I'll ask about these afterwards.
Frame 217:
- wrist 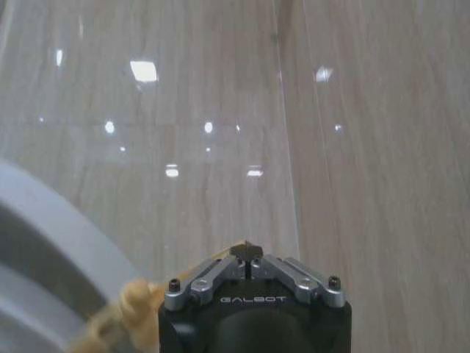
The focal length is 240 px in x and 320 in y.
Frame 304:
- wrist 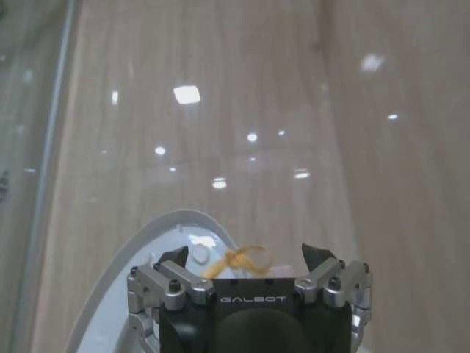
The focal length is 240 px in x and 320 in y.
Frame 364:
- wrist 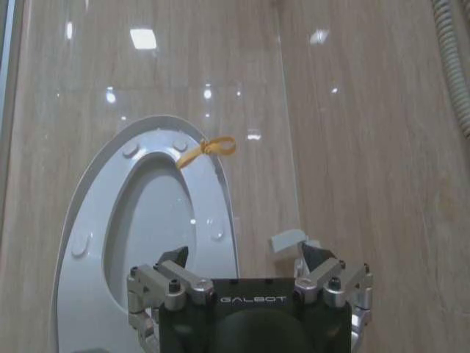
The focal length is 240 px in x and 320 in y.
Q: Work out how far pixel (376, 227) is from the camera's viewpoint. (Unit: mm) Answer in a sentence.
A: It's about 467 millimetres away.
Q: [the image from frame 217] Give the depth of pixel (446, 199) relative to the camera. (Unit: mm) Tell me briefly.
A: Maybe 273 millimetres.
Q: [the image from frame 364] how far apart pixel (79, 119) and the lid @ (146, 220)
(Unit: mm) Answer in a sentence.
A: It comes to 522 millimetres.
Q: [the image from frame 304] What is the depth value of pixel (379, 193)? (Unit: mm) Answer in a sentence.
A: The depth is 532 millimetres.
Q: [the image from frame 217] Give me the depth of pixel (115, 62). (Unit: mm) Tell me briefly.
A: Looks like 866 millimetres.
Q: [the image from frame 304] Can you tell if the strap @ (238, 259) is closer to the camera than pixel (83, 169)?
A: yes
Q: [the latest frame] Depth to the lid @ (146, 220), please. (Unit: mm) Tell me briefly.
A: Maybe 589 millimetres.
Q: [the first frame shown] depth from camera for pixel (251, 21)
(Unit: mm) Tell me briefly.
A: About 991 millimetres.
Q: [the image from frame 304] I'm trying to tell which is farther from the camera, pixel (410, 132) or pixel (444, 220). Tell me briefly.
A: pixel (410, 132)
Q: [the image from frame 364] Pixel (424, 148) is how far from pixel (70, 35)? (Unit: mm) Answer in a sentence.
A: They're about 1189 millimetres apart.
